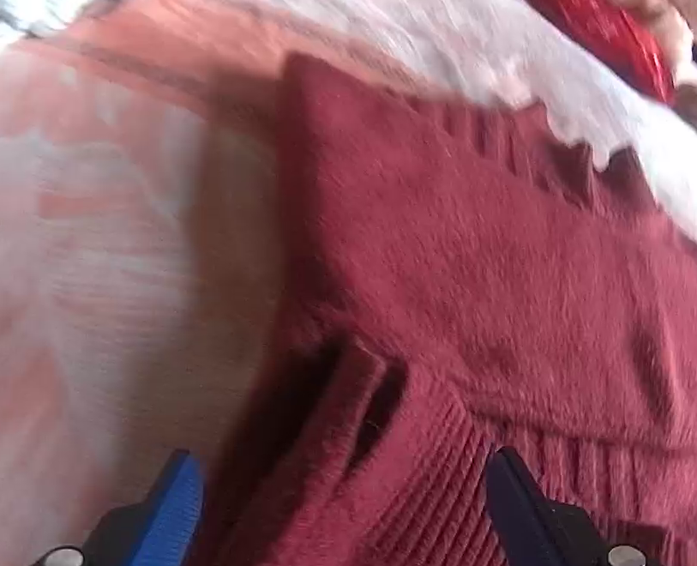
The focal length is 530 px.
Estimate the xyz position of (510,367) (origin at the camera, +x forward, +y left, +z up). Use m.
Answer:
(0.228, -0.073, -0.037)

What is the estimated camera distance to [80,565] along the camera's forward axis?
6.6 centimetres

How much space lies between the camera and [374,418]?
191mm

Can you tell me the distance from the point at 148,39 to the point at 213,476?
258 mm

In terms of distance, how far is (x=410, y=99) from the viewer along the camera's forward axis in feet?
1.053

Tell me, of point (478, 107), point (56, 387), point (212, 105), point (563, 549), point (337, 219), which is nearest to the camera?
point (563, 549)

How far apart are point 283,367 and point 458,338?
0.265 ft

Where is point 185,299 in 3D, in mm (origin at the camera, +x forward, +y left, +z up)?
(209, 67, -6)

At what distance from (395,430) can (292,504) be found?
49mm

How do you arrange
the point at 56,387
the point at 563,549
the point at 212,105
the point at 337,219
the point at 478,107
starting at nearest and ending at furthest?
the point at 563,549
the point at 56,387
the point at 337,219
the point at 212,105
the point at 478,107

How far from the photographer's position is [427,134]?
0.288 meters

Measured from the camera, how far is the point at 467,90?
38.1cm

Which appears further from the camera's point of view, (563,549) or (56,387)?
(56,387)

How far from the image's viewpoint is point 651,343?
278 mm

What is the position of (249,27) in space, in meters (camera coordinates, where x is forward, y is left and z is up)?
(0.322, 0.066, 0.173)

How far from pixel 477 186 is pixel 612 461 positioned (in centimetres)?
16.7

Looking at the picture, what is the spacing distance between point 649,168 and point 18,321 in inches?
21.47

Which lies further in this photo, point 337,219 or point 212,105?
point 212,105

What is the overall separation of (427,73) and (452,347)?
24.2 centimetres

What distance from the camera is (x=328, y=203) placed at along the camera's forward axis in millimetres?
219

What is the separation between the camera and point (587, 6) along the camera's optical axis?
58.6cm

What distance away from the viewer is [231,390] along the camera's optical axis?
0.647 ft
